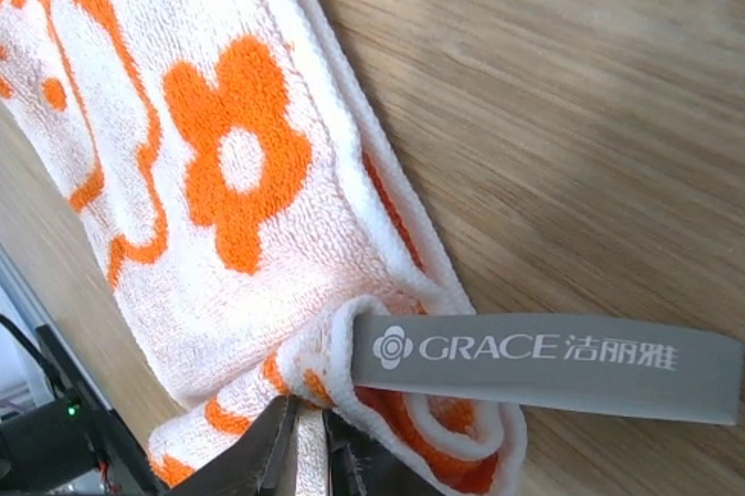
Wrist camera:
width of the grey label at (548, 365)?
About 1.4 cm.
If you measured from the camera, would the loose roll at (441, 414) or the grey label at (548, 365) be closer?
The nearer one is the grey label.
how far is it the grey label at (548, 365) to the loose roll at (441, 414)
About 3.3 cm apart.
